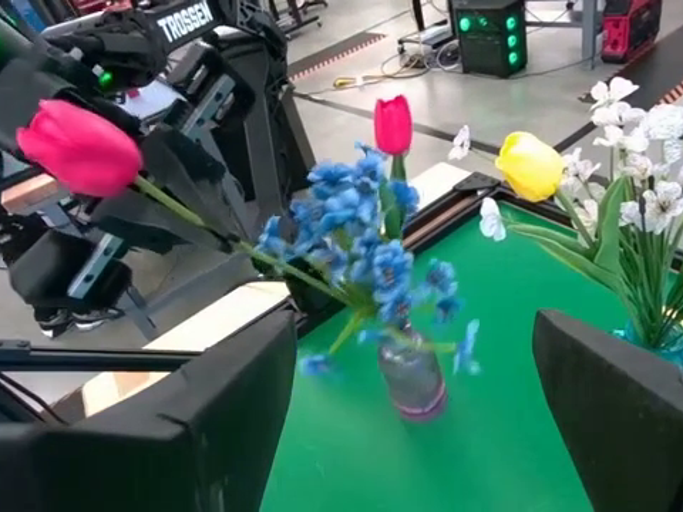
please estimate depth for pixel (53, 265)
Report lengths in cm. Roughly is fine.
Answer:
~28cm
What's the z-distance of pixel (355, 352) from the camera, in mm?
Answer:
~623mm
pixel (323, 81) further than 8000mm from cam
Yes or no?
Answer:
no
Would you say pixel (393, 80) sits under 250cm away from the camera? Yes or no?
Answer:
no
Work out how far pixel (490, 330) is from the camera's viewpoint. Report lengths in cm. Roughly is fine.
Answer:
~58cm
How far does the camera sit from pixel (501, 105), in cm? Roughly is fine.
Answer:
~306cm
